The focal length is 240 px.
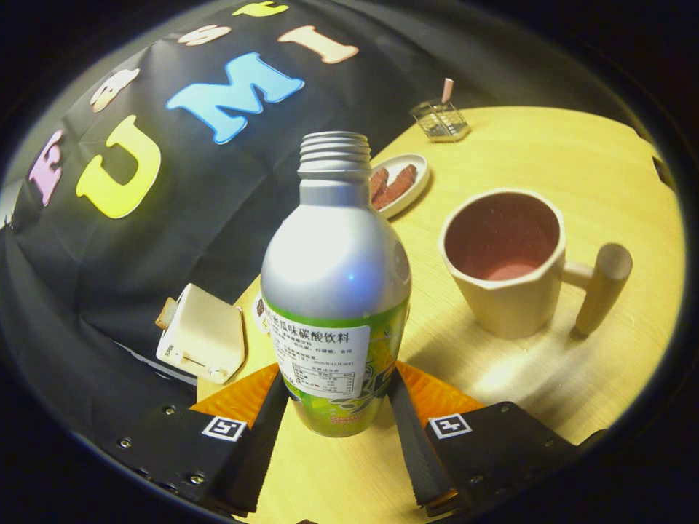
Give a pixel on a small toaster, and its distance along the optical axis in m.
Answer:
(203,335), 0.304 m

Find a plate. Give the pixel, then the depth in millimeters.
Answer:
[417,188], 334 millimeters

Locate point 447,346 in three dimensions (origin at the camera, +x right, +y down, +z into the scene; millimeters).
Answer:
(82, 79, 174)

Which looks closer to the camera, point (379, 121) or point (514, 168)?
point (514, 168)

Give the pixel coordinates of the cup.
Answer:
[507, 258]

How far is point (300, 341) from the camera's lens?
0.082m

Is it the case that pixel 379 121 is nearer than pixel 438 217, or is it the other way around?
pixel 438 217

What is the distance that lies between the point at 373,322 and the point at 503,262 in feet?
0.495

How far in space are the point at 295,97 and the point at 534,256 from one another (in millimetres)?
754

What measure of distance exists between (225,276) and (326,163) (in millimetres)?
681

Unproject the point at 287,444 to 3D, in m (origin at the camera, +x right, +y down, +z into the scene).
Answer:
(-0.067, 0.232, 0.182)

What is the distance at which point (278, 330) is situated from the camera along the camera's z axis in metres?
0.087

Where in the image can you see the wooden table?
(556,153)

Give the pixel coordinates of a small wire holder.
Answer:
(440,120)

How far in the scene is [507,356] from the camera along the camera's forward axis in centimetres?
13.6

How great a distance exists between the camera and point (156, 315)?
22.67 inches

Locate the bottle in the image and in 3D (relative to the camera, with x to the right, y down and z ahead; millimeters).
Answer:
[334, 291], at (-5, 11, 74)

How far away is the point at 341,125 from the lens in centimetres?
62.9

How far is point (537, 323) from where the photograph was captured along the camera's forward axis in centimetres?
11.8

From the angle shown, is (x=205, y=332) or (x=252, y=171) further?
(x=252, y=171)

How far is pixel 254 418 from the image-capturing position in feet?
0.240

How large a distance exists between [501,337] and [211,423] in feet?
0.620

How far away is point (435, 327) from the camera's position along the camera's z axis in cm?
19.4
